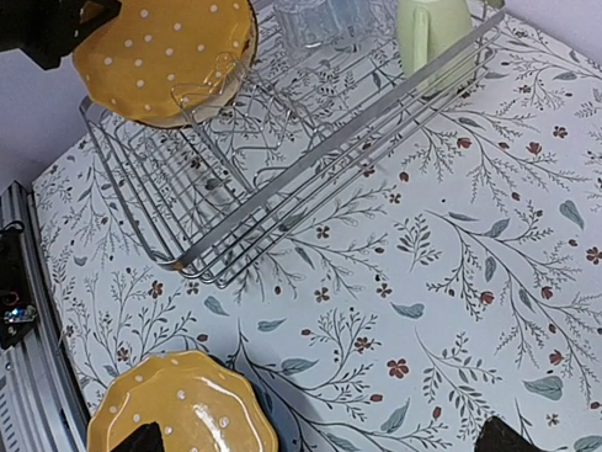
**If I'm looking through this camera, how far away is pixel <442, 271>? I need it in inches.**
Close to 13.5 in.

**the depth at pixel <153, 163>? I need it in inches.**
It's roughly 20.4 in from the lens.

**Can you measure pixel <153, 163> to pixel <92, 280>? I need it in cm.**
Estimated: 16.8 cm.

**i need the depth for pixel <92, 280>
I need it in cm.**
Its depth is about 45.2 cm.

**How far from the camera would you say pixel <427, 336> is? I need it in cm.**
About 31.9 cm from the camera.

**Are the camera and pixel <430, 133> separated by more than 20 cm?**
yes

